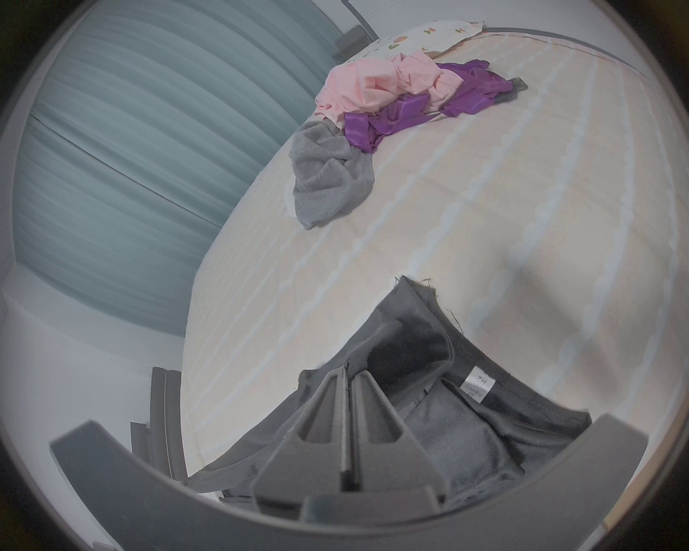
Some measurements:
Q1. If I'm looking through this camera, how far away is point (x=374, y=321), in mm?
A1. The depth is 171 millimetres.

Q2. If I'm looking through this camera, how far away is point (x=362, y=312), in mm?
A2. The depth is 197 millimetres.

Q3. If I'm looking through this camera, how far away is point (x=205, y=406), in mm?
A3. The depth is 387 millimetres.

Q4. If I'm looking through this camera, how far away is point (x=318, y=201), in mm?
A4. The depth is 280 millimetres.

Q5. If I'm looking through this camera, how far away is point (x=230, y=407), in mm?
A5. The depth is 299 millimetres.

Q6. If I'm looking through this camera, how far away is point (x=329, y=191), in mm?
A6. The depth is 264 millimetres.

